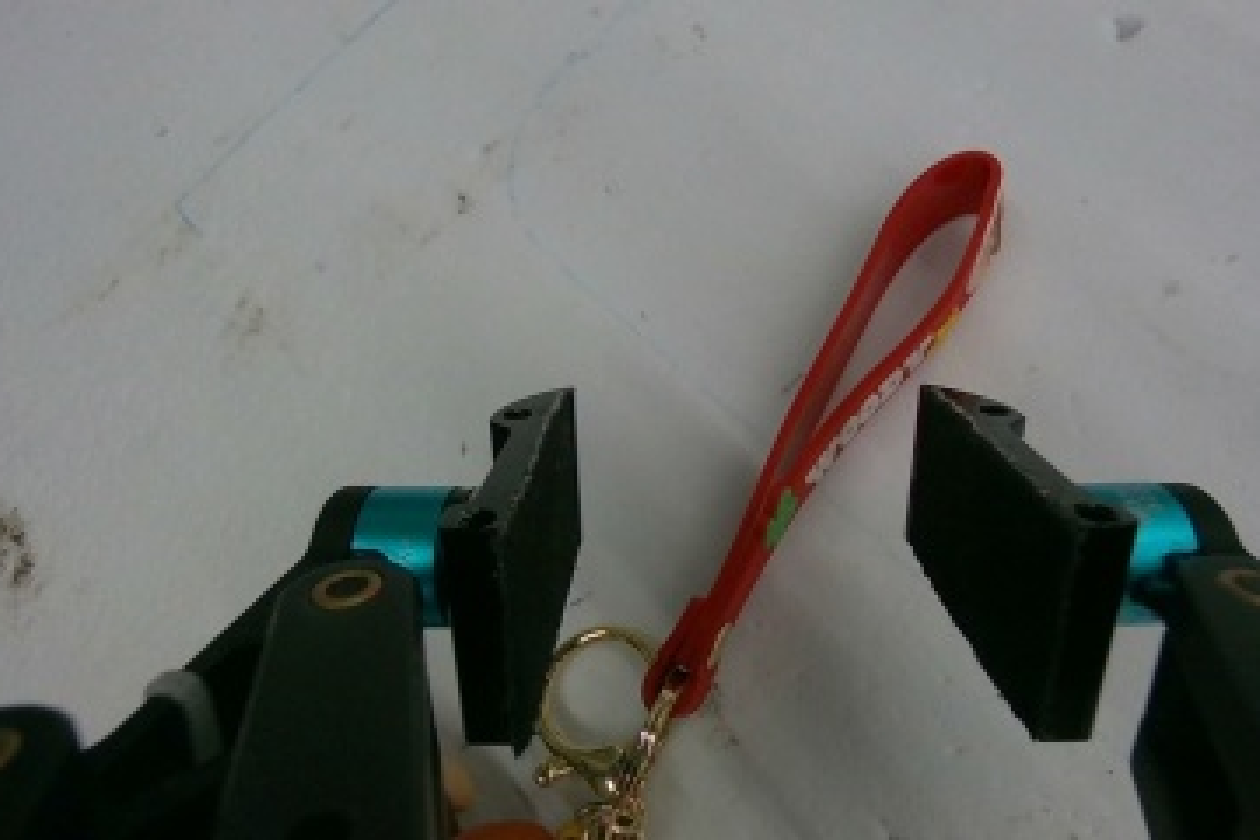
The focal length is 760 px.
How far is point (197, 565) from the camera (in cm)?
15.3
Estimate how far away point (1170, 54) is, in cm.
14.8
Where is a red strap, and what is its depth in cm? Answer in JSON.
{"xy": [953, 190], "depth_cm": 14.4}
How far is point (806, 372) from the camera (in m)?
0.141
